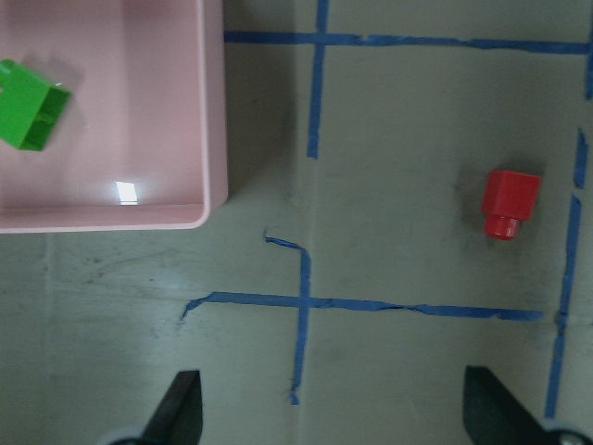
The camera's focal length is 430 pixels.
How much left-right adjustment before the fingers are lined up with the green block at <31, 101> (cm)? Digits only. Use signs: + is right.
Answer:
-23.8
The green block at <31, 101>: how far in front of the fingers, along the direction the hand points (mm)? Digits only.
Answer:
219
